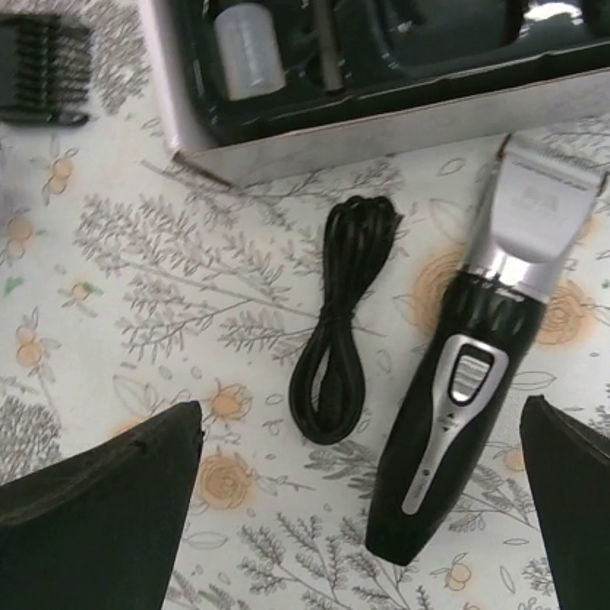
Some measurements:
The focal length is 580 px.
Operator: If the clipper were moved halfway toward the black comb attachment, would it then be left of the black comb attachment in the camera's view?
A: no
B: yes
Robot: A
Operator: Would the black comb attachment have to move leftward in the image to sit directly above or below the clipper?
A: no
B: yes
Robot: A
